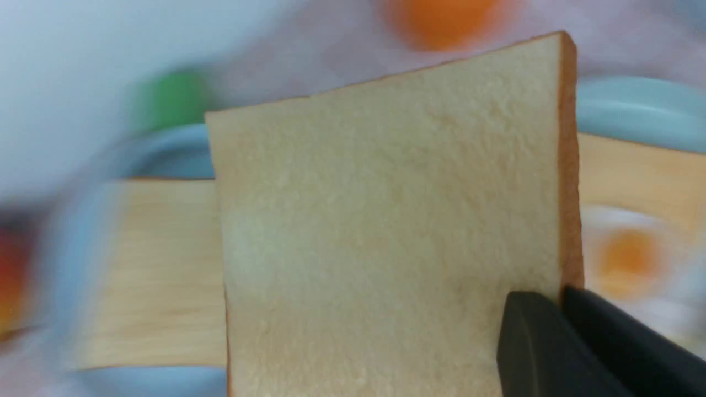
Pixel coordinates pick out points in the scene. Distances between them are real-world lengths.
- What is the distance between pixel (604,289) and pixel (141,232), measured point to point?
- approximately 26.9 centimetres
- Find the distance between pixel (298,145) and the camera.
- approximately 17.2 centimetres
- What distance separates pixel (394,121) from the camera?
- approximately 15.8 centimetres
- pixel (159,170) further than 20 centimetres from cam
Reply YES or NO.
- YES
